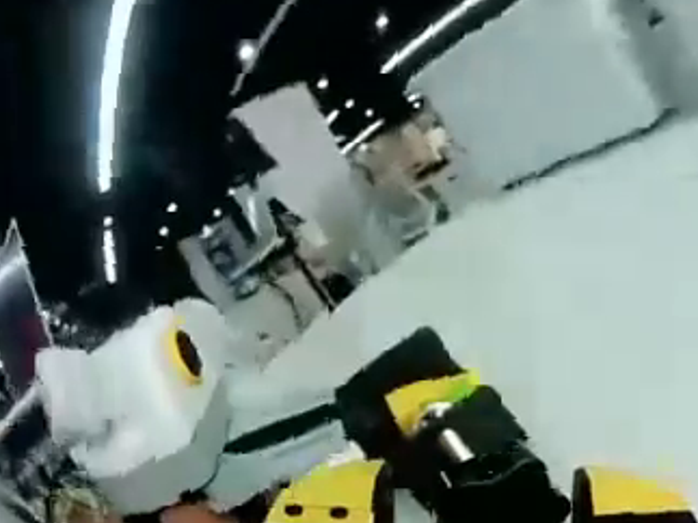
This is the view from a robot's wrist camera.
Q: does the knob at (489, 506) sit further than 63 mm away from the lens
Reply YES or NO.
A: YES
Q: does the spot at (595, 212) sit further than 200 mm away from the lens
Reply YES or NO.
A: YES
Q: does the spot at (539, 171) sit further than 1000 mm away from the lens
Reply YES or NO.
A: NO
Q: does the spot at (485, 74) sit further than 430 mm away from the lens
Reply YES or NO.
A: YES
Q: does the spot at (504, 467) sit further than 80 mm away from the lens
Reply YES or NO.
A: YES
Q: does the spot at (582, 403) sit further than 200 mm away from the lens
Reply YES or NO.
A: NO
